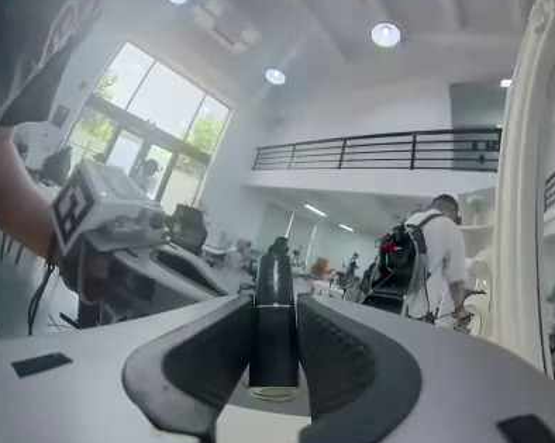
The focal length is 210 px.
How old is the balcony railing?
I can't tell the railing's age from the photo.
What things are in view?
Gripper jaws, black tube, people, backpack, windows, balcony railing, ceiling lights
Roughly how far is the point at (312,339) from the point at (202,273) in the actual scene? A rough figure will do.
around 10 cm
Quick one: depth of the slim black makeup tube at (275,315)? A rough figure will do.
around 11 cm
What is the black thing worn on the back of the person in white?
A backpack
If you measured straight from the point at (261,350) to the slim black makeup tube at (275,315) with a ruler, what would you get? A rough figure will do.
around 2 cm
